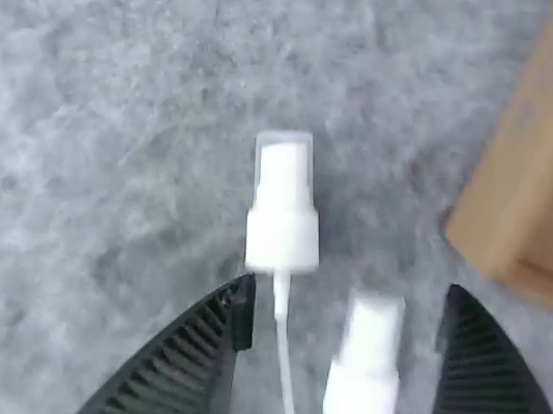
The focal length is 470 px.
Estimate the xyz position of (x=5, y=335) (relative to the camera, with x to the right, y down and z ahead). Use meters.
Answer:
(-0.112, 0.054, 0.201)

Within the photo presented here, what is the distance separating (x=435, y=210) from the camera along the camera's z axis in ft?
0.595

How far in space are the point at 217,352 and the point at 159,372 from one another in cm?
1.5

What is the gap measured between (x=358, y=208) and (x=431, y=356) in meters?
0.066

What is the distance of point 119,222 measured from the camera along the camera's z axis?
0.193 m

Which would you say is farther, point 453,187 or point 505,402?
point 453,187

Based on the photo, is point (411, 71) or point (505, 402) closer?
point (505, 402)

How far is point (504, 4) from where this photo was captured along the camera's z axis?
0.175m

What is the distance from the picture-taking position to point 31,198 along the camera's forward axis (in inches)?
7.69

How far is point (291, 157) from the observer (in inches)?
6.13

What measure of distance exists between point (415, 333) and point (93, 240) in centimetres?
13.5

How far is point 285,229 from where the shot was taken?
0.156 metres

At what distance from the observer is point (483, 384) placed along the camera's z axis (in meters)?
0.091

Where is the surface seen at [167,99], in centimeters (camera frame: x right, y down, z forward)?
(-4.3, -4.2, 18.9)

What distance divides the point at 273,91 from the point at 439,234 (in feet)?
0.285

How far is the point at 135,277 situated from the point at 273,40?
110mm

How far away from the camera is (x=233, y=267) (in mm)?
189

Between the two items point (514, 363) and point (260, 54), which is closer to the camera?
point (514, 363)

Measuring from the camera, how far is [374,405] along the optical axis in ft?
0.543

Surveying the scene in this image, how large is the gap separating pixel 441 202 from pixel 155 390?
0.434ft

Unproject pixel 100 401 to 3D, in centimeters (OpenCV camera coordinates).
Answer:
(-3.1, 3.5, 8.5)
